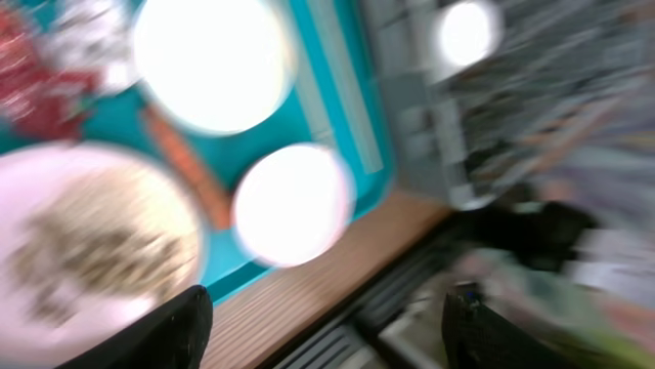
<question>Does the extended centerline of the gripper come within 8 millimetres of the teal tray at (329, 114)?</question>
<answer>No</answer>
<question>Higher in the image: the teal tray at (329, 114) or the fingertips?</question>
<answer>The teal tray at (329, 114)</answer>
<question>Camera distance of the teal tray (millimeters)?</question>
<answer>367 millimetres</answer>
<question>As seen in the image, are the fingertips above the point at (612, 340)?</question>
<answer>Yes</answer>
